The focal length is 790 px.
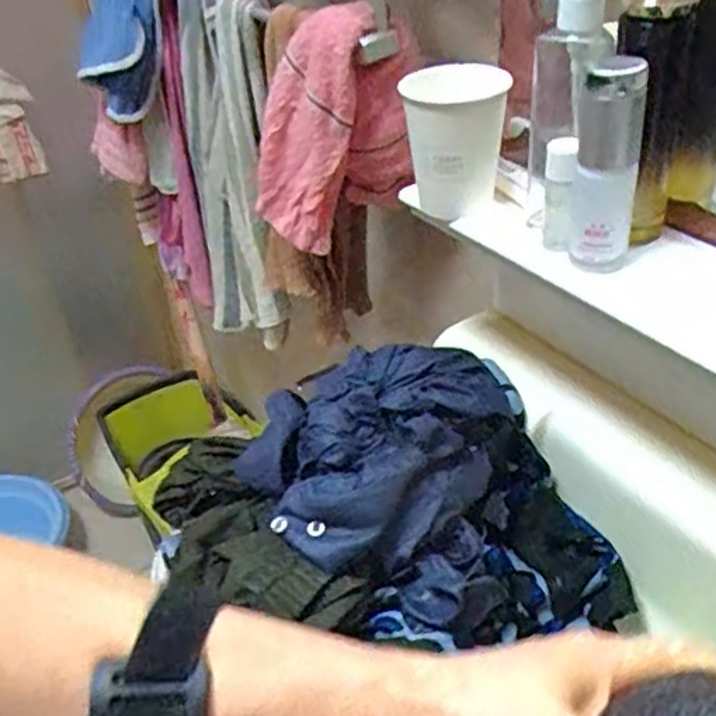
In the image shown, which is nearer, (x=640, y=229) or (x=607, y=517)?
(x=640, y=229)

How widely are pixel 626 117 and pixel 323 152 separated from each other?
10.90 inches

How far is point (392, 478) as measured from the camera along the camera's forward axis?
525mm

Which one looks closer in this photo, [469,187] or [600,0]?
[600,0]

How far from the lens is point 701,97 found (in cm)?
49.9

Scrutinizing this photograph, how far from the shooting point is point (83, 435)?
1.900m

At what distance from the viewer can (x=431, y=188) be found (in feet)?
1.927

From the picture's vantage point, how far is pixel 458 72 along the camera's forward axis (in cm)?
52.3

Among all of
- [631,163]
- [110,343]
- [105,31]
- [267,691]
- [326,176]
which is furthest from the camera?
[110,343]

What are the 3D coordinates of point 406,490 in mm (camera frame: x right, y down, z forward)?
(33, 89, 531)

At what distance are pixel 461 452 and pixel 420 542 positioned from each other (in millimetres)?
71

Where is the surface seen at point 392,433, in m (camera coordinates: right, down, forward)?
(0.024, 0.052, 0.551)

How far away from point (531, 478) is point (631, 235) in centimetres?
22.4

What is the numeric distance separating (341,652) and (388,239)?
0.665 m

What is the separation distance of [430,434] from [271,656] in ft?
1.023

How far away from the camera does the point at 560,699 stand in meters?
0.253

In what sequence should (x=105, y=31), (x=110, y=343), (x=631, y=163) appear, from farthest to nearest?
(x=110, y=343)
(x=105, y=31)
(x=631, y=163)

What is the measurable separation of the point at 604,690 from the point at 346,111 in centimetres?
48.9

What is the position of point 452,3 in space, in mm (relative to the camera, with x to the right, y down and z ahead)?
(78, -292, 648)

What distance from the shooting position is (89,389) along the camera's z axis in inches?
72.40

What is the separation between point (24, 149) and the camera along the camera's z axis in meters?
1.565

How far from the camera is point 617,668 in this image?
0.273 meters

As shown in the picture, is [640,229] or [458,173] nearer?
[640,229]
